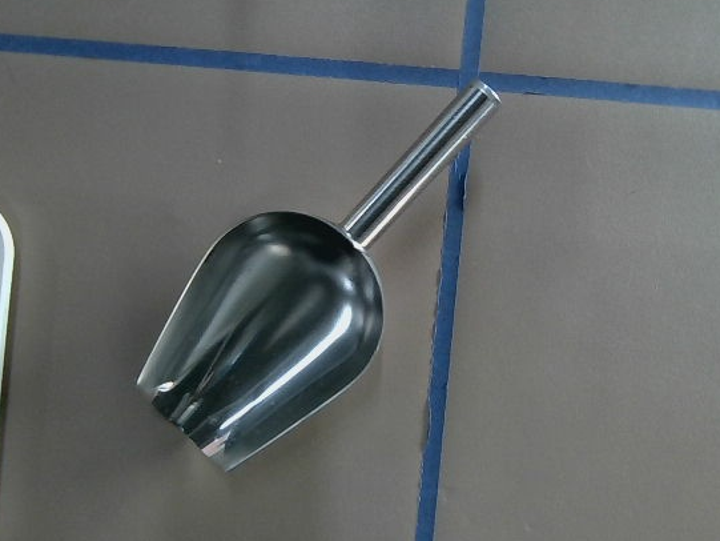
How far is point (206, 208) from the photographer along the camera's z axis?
347 mm

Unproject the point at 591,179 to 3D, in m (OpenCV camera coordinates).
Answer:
(0.127, -0.050, 0.335)

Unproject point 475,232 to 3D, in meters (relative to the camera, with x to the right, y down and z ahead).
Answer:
(0.064, -0.021, 0.338)

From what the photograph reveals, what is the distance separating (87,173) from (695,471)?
37.5cm

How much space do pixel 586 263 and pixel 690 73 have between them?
117 mm

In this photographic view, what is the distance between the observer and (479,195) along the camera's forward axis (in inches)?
13.32

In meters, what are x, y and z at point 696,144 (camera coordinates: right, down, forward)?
(0.183, -0.069, 0.332)

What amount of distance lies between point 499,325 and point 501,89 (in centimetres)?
13.0

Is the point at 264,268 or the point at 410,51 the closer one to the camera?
the point at 264,268

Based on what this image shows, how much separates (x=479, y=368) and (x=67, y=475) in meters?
0.240

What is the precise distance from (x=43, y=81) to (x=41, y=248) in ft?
0.308

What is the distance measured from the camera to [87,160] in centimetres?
35.1

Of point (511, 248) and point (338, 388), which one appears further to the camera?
point (511, 248)

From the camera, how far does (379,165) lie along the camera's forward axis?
0.342 m

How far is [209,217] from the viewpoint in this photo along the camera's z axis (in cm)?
34.7

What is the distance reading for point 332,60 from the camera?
345 mm

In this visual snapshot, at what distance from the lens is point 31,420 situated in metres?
0.350

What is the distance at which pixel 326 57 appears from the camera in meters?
0.345

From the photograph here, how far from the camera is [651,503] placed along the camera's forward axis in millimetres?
329

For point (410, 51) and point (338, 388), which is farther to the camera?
point (410, 51)

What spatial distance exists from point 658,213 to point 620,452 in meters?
0.132
